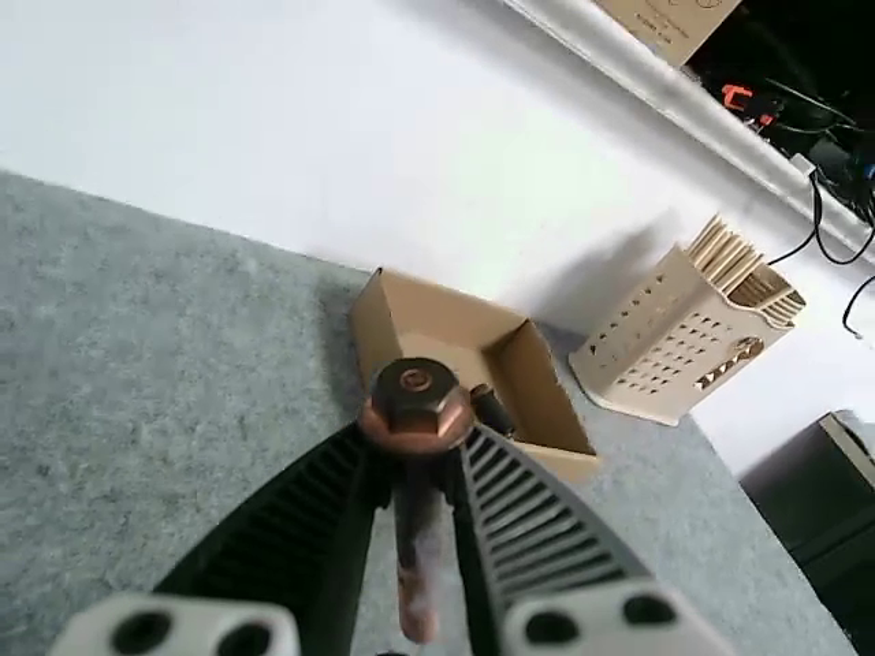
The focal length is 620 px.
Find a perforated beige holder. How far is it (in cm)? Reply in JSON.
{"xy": [693, 324], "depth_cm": 54.2}
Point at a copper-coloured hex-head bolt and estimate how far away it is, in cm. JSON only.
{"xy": [417, 413], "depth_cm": 11.3}
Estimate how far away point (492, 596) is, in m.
0.083
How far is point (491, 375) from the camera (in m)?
0.529
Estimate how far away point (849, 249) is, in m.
0.691
